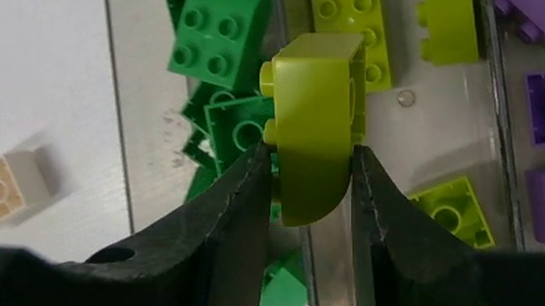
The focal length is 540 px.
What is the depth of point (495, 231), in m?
0.245
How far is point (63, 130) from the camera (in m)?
0.306
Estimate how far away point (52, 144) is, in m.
0.308
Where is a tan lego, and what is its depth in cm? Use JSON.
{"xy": [11, 185], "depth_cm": 29.1}
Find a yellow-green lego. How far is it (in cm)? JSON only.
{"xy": [314, 78], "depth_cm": 13.0}
